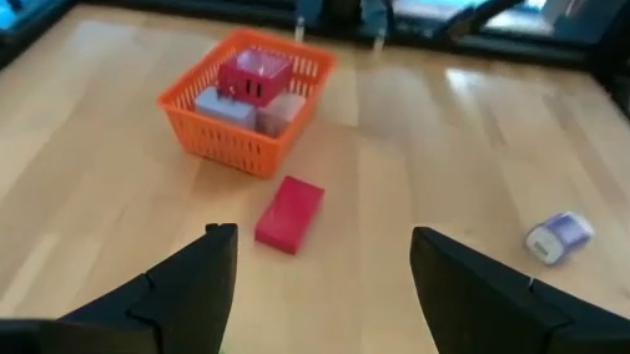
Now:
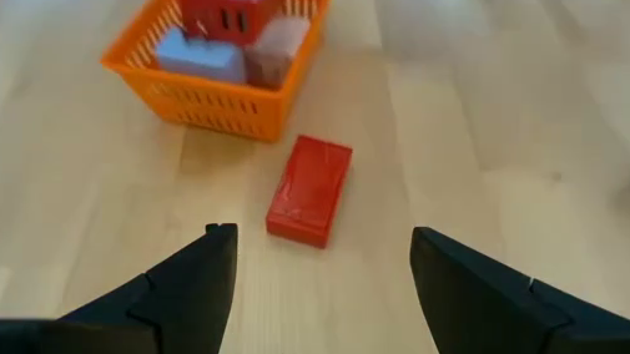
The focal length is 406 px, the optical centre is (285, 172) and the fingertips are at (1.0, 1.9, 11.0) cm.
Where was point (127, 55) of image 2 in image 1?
[173, 99]
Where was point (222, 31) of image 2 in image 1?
[245, 94]
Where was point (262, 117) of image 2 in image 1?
[262, 157]
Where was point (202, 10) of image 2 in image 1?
[233, 78]
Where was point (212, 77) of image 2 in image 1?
[232, 124]
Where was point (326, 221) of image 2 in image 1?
[298, 236]
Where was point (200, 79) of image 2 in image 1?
[224, 123]
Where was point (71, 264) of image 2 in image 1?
[100, 248]
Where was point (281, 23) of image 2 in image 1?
[285, 96]
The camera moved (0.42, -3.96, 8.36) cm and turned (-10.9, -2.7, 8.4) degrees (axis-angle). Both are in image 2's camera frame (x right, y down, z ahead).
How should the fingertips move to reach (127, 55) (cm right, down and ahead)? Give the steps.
Same point in image 1: (173, 99)
Lens distortion: small
Without the rotation = (173, 99) rotated by (10.9, 2.7, -8.4) degrees = (173, 34)
Disparity in x = 173 - 127 = 46 px
Pixels from centre = 173 - 285 = -112 px
Depth = (focal length · move right - pixels from centre · move ahead) / disparity = (406 · 0.42 - (-112) · 8.36) / 46 = (170.52 - (-936.32)) / 46 = 1106.84 / 46 = 24.1 cm
Right of the camera = (x - centre x) · depth / focal length = (127 - 285) · 24.1 / 406 = -9.4 cm
Down from the camera = (y - centre y) · depth / focal length = (55 - 172) · 24.1 / 406 = -6.9 cm
Offset = (right, down, depth) - fingertips = (-9.4, -6.9, 24.1) - (1.0, 1.9, 11.0) = (-10.4, -8.8, 13.1) cm
Between the fingers? no
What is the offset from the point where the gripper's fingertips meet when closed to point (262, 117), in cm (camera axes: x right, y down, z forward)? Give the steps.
Same point in image 1: (262, 157)
Lens distortion: small
Without the rotation = (262, 157) rotated by (10.9, 2.7, -8.4) degrees = (273, 81)
Disparity in y = 81 - 117 = -36 px
Pixels from centre = 81 - 172 = -91 px
Depth = (focal length · move down - pixels from centre · move ahead) / disparity = (406 · (-3.96) - (-91) · 8.36) / (-36) = (-1607.76 - (-760.76)) / (-36) = -847 / (-36) = 23.5 cm
Right of the camera = (x - centre x) · depth / focal length = (262 - 285) · 23.5 / 406 = -1.3 cm
Down from the camera = (y - centre y) · depth / focal length = (117 - 172) · 23.5 / 406 = -3.2 cm
Offset = (right, down, depth) - fingertips = (-1.3, -3.2, 23.5) - (1.0, 1.9, 11.0) = (-2.3, -5.1, 12.5) cm
Between the fingers? no
